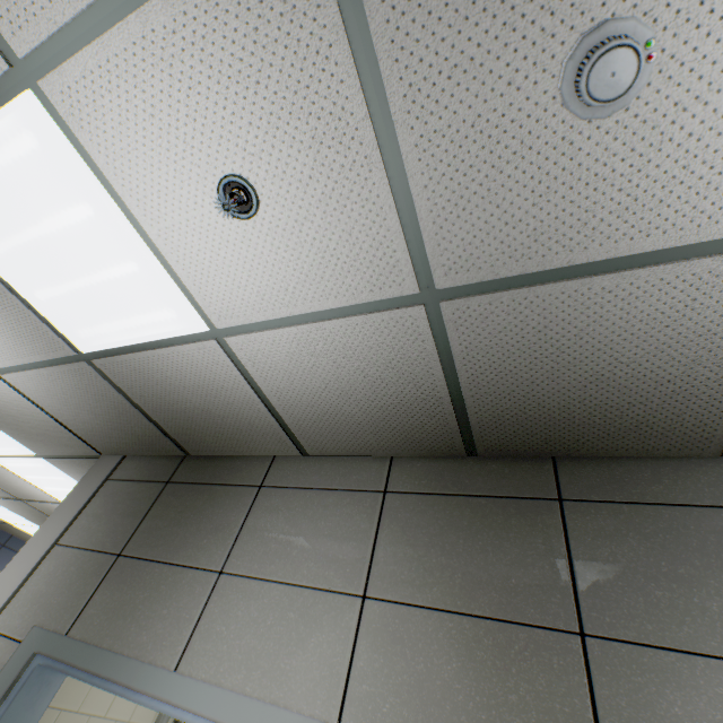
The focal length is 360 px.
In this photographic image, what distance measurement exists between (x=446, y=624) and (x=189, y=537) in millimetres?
1526

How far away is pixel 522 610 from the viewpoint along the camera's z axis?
134cm

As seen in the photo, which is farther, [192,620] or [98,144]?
[192,620]

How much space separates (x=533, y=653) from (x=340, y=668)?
715 millimetres

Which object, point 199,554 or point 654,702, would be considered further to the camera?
point 199,554

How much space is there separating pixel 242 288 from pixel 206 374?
2.22 ft

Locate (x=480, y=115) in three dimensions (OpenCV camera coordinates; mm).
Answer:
(295, -609, 896)

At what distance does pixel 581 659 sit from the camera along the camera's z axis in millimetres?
1193

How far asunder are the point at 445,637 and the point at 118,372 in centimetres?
212

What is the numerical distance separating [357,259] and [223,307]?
67 centimetres

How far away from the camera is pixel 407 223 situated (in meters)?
1.13

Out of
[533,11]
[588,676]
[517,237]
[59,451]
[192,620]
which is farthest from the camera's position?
[59,451]

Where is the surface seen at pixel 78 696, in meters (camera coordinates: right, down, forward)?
(-1.99, 2.36, 2.55)

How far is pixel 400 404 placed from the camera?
1715 millimetres

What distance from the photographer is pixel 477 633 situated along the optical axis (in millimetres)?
1336

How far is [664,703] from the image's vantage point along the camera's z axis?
3.50 ft

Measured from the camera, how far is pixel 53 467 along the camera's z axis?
357cm

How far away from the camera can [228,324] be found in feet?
5.29

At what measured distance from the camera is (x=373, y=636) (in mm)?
1439

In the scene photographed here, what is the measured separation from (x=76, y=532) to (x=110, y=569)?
22.9 inches

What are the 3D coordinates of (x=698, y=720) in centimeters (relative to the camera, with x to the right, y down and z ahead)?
(95, 102, 102)

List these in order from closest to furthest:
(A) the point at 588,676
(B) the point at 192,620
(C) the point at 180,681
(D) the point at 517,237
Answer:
(D) the point at 517,237
(A) the point at 588,676
(C) the point at 180,681
(B) the point at 192,620
